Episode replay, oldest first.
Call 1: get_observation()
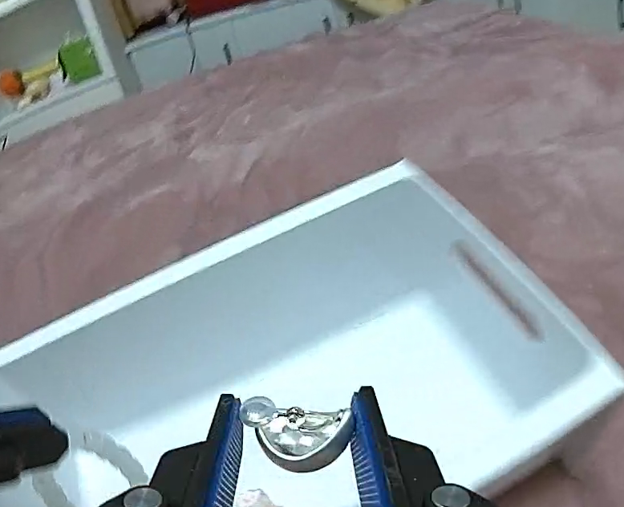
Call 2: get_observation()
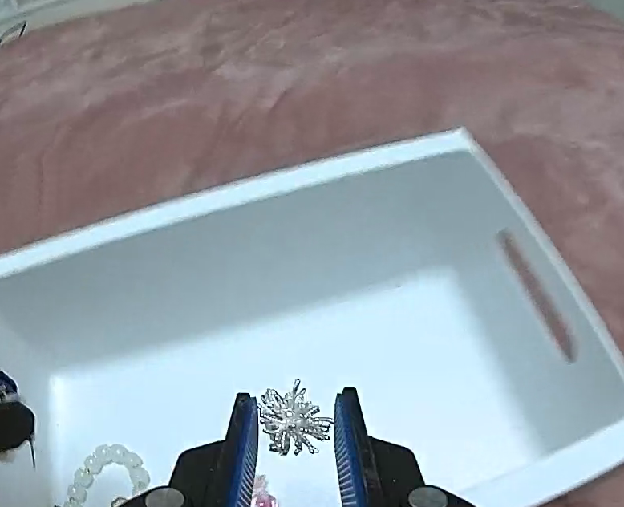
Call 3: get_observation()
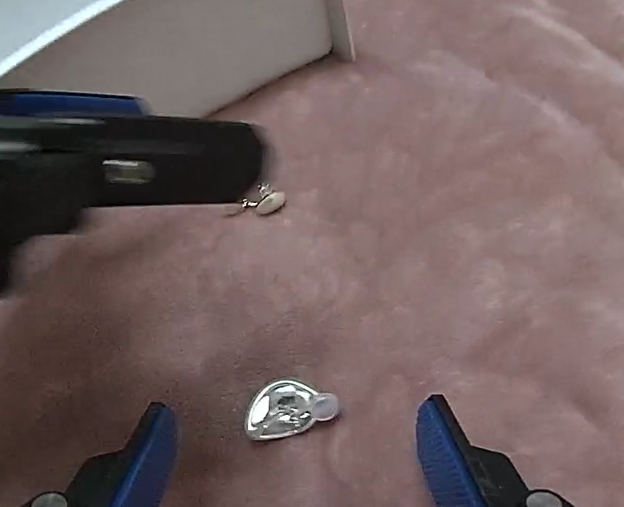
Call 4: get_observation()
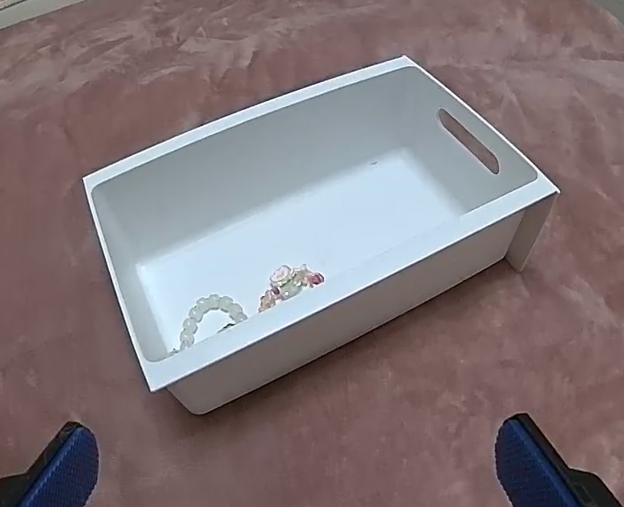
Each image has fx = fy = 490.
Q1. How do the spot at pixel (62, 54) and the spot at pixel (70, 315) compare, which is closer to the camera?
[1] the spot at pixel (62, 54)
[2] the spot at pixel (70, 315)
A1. [2]

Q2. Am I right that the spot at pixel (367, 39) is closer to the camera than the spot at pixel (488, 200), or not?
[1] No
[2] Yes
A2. [1]

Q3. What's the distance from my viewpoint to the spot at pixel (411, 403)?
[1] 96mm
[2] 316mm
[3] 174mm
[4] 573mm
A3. [2]

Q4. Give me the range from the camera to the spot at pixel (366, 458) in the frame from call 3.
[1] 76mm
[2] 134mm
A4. [2]

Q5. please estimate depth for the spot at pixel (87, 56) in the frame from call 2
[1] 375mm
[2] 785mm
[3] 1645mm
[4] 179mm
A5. [2]

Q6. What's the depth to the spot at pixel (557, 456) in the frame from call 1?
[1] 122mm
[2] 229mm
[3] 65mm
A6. [2]

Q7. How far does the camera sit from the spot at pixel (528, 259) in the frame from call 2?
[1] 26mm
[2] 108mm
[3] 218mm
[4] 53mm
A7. [3]

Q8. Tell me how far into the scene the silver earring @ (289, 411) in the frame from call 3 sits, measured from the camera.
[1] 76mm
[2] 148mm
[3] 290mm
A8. [2]

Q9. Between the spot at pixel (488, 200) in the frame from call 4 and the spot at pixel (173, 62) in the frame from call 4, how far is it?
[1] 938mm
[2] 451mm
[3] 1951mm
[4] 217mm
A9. [2]

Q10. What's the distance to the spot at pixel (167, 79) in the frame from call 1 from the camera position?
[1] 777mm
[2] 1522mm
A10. [2]

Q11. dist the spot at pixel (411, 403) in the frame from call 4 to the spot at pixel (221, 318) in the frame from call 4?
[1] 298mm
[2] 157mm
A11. [2]

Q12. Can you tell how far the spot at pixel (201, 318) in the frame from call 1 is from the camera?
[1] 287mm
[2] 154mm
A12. [1]

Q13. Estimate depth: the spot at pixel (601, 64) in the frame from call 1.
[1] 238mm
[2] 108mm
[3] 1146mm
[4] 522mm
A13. [4]

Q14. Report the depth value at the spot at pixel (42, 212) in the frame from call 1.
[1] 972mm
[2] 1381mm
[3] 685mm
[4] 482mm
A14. [3]

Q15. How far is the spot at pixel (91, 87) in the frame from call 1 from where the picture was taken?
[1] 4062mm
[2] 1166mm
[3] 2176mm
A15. [2]

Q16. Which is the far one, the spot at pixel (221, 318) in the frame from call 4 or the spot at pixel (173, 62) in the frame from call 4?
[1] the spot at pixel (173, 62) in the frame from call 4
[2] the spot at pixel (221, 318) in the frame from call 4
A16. [1]

